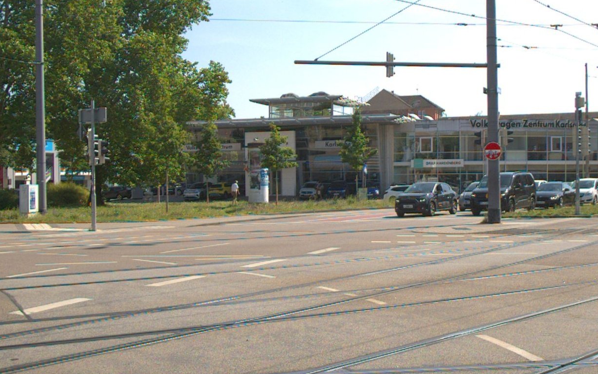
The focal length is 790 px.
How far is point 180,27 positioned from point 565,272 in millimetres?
47024

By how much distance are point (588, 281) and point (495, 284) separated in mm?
1583

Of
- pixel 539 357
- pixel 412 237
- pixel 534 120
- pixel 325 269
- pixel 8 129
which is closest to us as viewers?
pixel 539 357

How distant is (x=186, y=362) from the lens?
7.05m

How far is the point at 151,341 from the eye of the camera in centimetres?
812

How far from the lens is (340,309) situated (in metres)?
9.93

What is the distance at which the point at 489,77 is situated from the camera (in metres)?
27.6

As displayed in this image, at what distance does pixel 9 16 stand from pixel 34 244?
1213 inches

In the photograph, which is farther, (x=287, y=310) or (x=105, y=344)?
(x=287, y=310)

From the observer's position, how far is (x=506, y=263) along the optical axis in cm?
1504

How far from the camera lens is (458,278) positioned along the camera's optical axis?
1281 centimetres

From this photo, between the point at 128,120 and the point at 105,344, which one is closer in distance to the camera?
the point at 105,344

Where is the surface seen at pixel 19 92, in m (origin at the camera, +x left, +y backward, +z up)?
(15.45, -44.23, 4.98)

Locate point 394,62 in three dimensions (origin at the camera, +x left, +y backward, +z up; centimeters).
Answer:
(-360, -2955, 442)

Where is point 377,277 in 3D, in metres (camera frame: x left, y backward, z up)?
(-1.29, -13.02, -1.42)

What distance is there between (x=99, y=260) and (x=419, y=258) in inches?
262

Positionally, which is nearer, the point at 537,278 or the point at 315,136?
the point at 537,278

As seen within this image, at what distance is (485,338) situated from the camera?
25.6 feet

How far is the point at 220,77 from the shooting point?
186 ft

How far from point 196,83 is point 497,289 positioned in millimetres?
46713

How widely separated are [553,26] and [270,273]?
13.1 metres

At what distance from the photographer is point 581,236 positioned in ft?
71.3

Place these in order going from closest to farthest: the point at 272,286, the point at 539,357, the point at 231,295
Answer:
the point at 539,357 < the point at 231,295 < the point at 272,286
